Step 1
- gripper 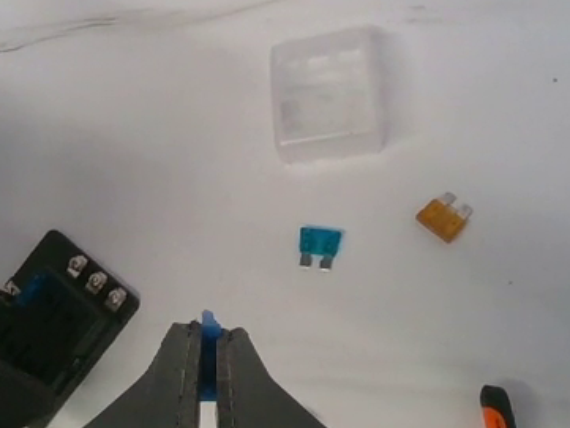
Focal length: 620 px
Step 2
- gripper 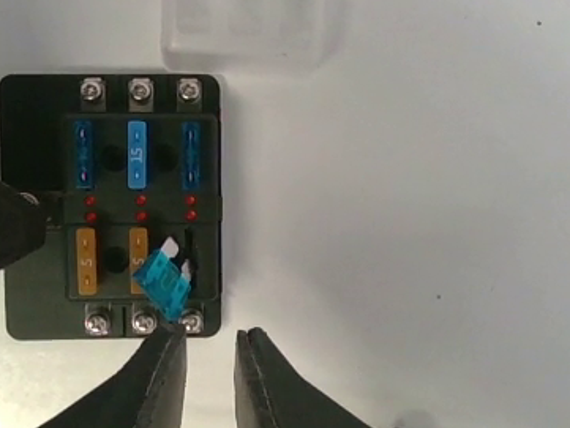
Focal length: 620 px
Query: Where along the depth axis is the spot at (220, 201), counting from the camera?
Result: 19.1 cm
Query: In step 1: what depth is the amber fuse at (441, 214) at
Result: 28.9 cm
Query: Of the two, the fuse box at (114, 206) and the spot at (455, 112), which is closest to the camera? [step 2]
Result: the fuse box at (114, 206)
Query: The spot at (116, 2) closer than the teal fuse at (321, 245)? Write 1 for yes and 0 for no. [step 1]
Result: 0
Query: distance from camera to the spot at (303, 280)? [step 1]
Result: 29.4 cm
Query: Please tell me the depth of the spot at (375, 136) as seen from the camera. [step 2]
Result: 21.5 cm
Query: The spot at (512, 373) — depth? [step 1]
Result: 26.2 cm
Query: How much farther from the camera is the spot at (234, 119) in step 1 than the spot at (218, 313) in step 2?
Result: 13.3 cm
